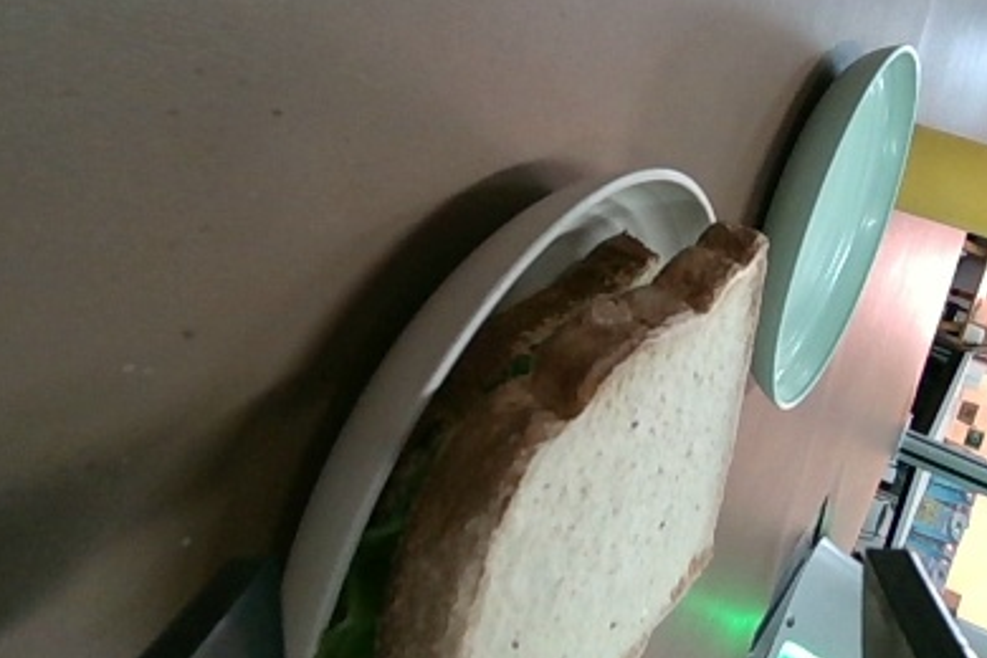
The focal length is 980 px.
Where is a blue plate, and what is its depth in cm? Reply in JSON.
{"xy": [854, 178], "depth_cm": 56.7}
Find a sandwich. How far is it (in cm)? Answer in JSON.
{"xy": [550, 502], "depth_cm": 20.0}
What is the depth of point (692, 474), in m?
0.27
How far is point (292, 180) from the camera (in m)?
0.18
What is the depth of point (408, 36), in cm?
19.9
